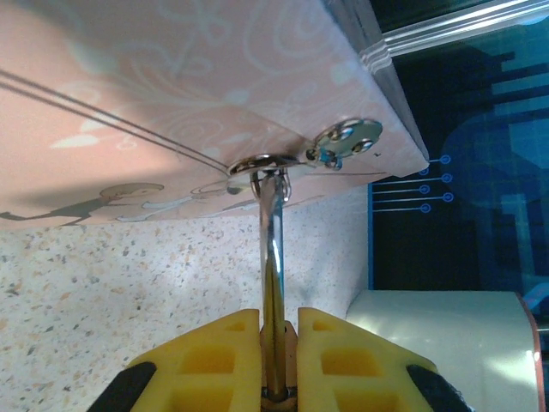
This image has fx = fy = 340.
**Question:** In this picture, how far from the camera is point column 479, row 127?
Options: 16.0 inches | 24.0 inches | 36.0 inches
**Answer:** 24.0 inches

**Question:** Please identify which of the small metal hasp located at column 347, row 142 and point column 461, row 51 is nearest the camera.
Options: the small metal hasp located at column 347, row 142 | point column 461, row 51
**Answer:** the small metal hasp located at column 347, row 142

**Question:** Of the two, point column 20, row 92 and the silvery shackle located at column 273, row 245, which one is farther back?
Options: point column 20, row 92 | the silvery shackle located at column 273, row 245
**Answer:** the silvery shackle located at column 273, row 245

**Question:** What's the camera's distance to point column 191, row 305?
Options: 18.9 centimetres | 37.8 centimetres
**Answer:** 18.9 centimetres

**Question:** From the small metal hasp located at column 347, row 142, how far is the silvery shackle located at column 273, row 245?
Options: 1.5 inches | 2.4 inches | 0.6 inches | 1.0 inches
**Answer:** 1.0 inches

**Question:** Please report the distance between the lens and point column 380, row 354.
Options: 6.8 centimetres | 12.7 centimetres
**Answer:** 6.8 centimetres

